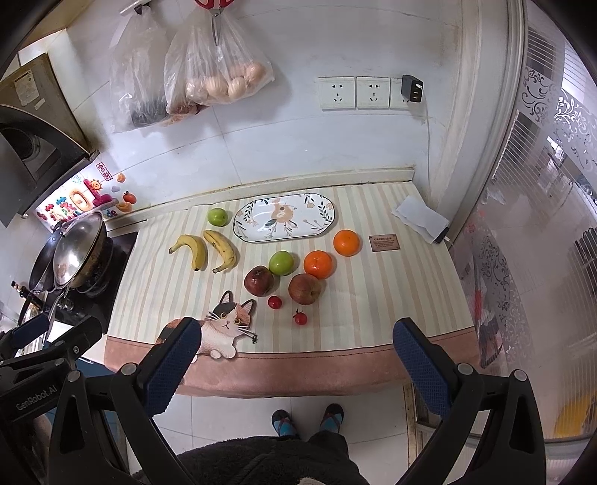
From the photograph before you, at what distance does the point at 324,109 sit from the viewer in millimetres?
486

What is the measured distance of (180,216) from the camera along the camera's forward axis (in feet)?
2.336

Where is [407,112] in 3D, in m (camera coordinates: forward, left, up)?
(0.472, -0.289, 0.371)

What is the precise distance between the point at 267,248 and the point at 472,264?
2.053 feet

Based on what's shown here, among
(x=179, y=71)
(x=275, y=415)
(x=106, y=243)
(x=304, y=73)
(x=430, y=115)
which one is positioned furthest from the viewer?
(x=275, y=415)

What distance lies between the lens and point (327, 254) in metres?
0.502

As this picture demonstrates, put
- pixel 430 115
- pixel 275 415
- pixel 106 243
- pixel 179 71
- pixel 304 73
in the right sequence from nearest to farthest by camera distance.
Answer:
pixel 179 71 < pixel 304 73 < pixel 430 115 < pixel 106 243 < pixel 275 415

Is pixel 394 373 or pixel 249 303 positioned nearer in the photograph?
pixel 394 373

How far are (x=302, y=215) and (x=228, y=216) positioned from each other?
22.8 centimetres

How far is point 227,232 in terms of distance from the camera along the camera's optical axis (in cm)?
63.5

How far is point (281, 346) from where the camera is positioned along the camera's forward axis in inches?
17.31

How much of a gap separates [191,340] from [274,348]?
1.214 feet

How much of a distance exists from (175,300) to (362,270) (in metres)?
0.467

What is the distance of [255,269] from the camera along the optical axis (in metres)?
0.485

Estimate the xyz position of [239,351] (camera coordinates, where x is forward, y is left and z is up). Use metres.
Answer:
(0.442, 0.120, -0.204)

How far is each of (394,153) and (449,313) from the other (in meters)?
0.462

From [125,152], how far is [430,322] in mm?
933

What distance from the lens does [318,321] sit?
460 mm

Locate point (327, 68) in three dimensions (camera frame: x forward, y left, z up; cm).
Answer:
(39.2, -6.7, 41.5)

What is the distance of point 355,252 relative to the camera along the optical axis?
1.719ft

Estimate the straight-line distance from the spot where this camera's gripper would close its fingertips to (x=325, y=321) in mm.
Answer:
348

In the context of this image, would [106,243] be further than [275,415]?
No

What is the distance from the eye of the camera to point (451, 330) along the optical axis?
397mm

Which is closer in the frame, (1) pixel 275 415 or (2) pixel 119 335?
(2) pixel 119 335

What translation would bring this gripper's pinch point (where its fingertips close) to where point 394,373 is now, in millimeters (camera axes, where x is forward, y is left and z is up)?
(246, -187, -194)

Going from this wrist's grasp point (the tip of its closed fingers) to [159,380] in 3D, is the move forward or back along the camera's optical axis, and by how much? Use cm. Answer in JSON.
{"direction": "back", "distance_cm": 6.0}

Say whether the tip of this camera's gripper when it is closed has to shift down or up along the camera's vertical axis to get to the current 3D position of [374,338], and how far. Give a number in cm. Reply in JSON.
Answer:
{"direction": "down", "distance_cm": 13.2}
